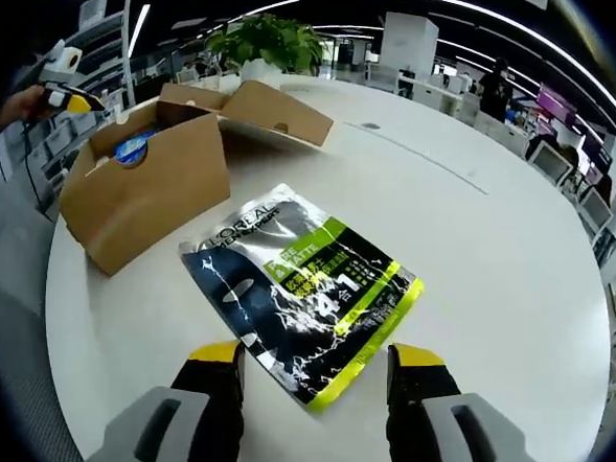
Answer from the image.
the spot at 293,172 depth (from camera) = 9.9 inches
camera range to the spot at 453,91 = 137.4 inches
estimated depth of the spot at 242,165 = 10.4 inches
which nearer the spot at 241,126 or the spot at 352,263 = The spot at 352,263
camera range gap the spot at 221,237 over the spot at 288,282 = 1.0 inches
